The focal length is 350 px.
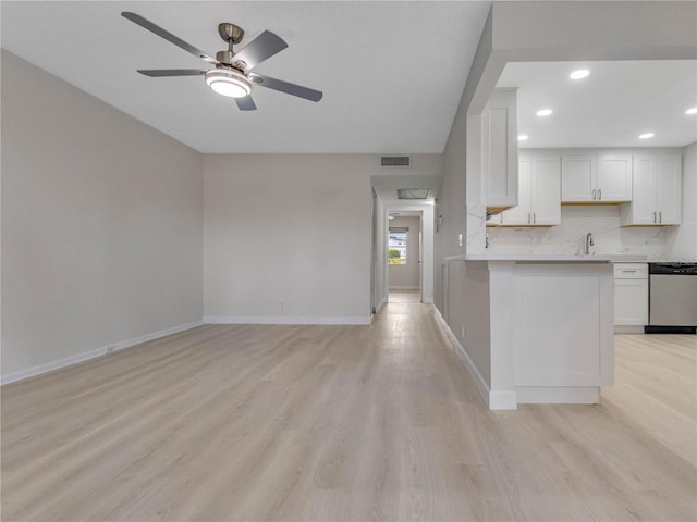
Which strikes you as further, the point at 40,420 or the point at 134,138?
the point at 134,138

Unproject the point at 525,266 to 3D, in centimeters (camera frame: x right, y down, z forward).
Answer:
(115, 4, 224)

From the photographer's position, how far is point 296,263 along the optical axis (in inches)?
210

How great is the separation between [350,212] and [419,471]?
13.5ft

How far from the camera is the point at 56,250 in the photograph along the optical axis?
3.02m

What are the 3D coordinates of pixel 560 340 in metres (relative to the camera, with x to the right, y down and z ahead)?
(1.35, 0.51, 2.21)

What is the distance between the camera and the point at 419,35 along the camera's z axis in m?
2.46

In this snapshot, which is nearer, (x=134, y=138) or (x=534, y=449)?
(x=534, y=449)

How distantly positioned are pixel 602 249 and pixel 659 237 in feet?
2.69

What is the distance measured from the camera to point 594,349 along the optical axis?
2.19 m

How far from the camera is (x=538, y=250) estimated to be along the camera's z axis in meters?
5.01

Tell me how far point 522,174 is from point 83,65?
4988mm

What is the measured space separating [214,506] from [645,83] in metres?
4.40

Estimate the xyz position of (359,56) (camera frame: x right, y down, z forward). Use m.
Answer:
(0.09, -1.62, 2.73)

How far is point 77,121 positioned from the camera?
3.25m

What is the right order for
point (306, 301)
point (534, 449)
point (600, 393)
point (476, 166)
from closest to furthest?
point (534, 449) → point (600, 393) → point (476, 166) → point (306, 301)

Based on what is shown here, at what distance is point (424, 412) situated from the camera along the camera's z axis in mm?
2125

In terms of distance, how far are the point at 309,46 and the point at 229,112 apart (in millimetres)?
1624

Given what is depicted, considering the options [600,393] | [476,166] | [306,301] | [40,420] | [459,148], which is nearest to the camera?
[40,420]

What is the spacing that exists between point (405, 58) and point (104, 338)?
3.88m

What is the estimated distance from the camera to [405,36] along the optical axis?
2.48m

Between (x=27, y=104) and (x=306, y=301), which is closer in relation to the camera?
(x=27, y=104)

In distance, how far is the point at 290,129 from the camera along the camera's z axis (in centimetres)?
437
